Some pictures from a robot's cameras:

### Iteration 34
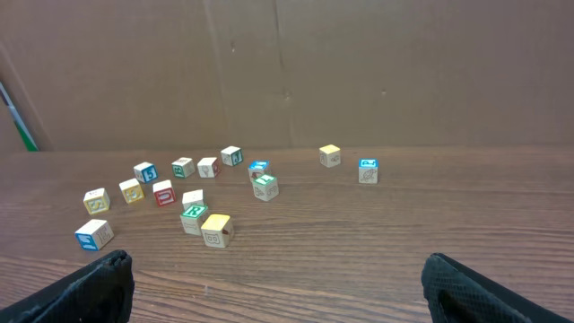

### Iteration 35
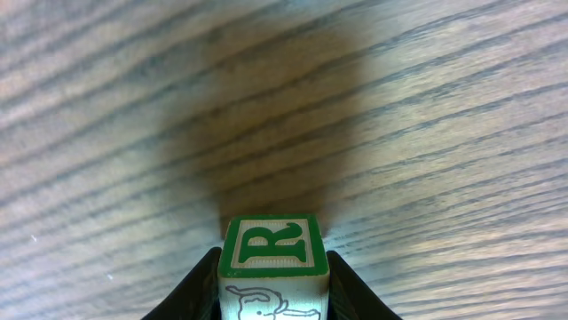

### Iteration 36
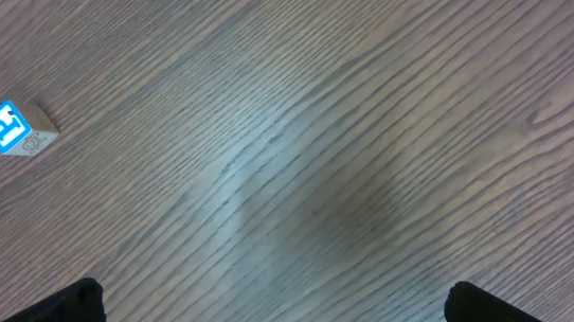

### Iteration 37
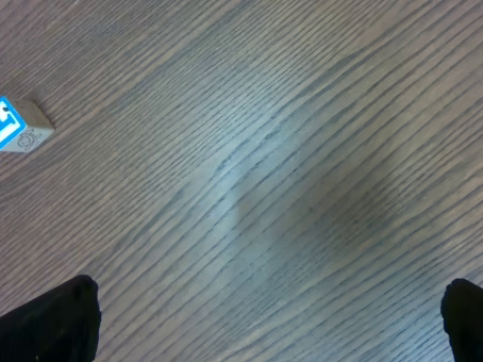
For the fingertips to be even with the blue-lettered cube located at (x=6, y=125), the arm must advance 6.6 inches.
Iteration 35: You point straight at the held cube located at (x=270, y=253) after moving 0.1 inches left and 0.6 inches up.
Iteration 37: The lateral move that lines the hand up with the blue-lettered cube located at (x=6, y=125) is 7.8 inches left.
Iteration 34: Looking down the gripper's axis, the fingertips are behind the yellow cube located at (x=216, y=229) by 8.9 inches.
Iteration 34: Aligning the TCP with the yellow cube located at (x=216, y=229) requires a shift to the left.
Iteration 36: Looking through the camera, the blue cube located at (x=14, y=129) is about 9.8 inches away.
